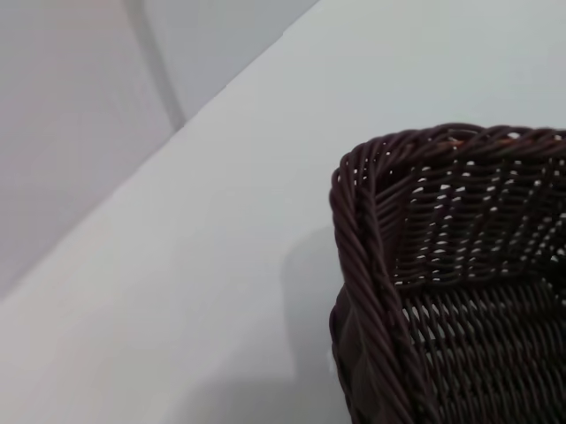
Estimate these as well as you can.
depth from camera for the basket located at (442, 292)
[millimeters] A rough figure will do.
354 mm, roughly.
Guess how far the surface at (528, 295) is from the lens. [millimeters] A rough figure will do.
I'd say 348 mm.
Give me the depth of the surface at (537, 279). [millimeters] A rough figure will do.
Somewhere near 354 mm.
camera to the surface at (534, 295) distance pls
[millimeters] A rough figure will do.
347 mm.
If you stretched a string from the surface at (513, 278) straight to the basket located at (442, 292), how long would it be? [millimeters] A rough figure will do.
About 47 mm, straight-line.
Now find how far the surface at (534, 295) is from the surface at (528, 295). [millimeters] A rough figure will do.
About 4 mm, straight-line.
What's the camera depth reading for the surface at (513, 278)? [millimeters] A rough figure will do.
I'd estimate 355 mm.
